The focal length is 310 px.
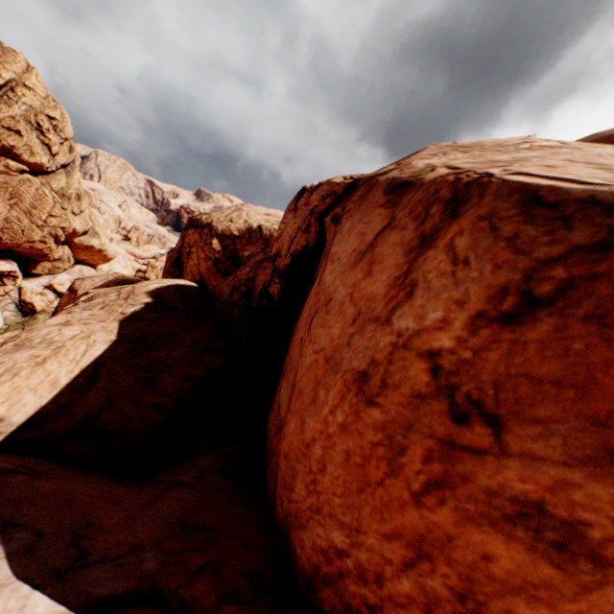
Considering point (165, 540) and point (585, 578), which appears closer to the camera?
point (585, 578)

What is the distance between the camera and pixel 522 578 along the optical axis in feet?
11.0

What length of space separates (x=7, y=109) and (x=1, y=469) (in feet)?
159

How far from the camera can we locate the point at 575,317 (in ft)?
9.78

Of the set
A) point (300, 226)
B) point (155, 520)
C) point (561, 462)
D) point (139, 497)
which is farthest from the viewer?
point (300, 226)

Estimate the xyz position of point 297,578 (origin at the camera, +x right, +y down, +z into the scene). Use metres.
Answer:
(-0.17, 4.96, 5.62)

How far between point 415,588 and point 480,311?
149 inches

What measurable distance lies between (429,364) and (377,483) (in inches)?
77.9

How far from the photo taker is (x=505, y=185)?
390cm

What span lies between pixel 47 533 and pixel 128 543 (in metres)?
1.28

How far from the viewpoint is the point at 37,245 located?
4012 centimetres

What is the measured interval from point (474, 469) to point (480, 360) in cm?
129

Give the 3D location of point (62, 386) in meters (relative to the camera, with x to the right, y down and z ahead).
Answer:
(-7.99, 2.59, 10.05)

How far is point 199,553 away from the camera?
5.70m

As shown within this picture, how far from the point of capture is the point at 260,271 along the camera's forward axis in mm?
17375

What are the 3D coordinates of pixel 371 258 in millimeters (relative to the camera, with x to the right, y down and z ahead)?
(1307, -978, 6195)

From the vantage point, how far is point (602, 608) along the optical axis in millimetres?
3201

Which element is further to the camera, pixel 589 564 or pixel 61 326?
pixel 61 326

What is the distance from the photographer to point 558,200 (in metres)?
3.42

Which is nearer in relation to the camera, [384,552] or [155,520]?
[384,552]

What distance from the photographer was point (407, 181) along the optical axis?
654 centimetres

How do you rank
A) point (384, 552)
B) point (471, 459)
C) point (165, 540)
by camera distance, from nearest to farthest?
point (471, 459) → point (384, 552) → point (165, 540)

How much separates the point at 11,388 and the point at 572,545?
13654 mm
